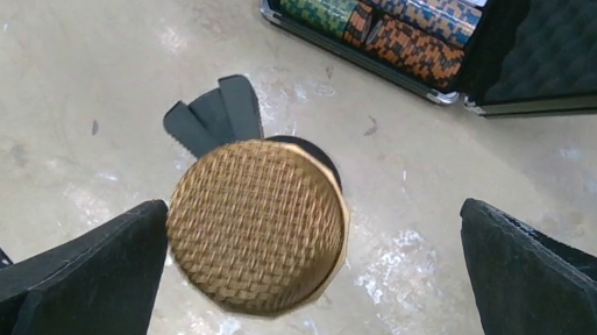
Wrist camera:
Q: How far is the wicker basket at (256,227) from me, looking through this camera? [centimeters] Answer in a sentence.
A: The distance from the camera to the wicker basket at (256,227) is 12.4 cm.
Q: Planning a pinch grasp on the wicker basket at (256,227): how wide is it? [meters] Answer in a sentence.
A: The wicker basket at (256,227) is approximately 0.046 m in width.
